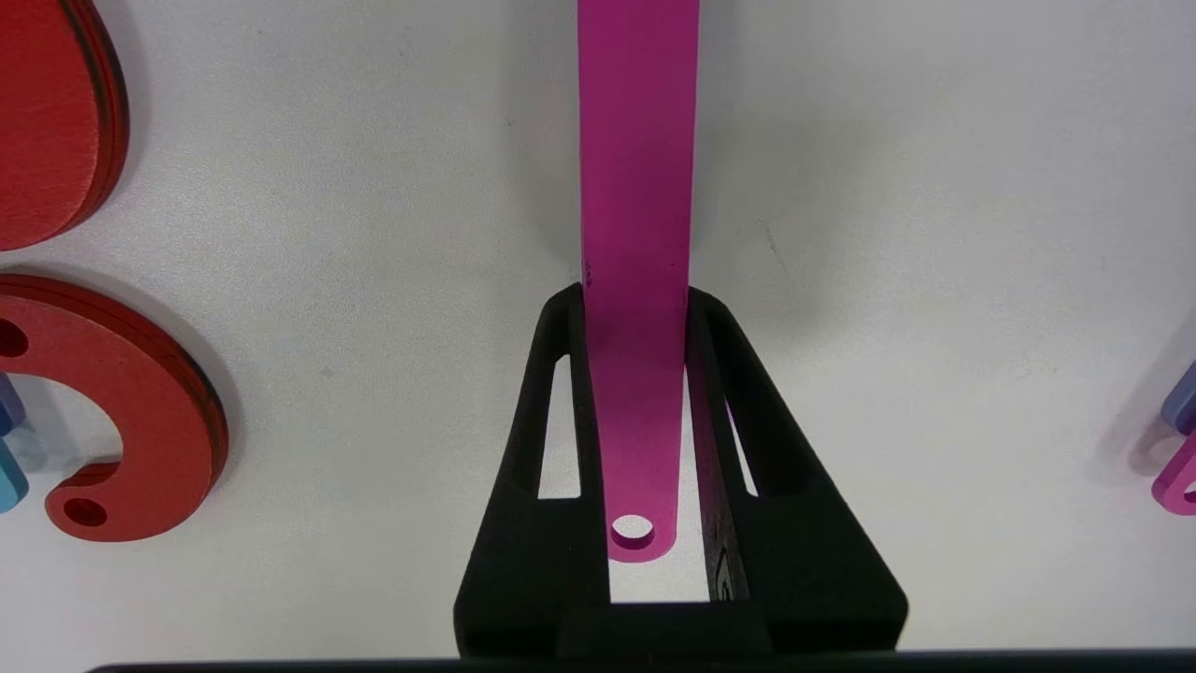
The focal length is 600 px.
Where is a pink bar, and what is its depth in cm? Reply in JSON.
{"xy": [637, 34], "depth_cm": 9.0}
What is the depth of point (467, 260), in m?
0.129
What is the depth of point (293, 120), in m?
0.115
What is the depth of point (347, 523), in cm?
16.3
